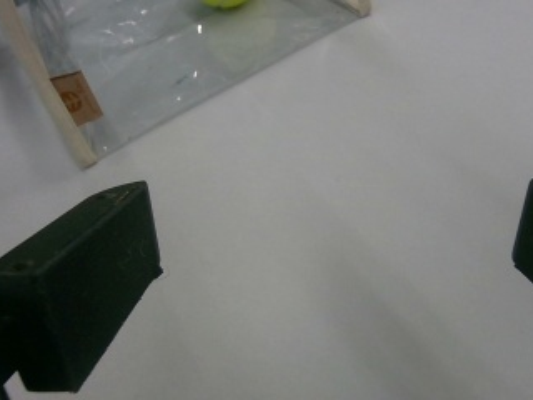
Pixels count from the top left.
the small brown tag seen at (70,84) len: 0.03 m
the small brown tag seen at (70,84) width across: 0.02 m
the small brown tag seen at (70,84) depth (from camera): 0.21 m
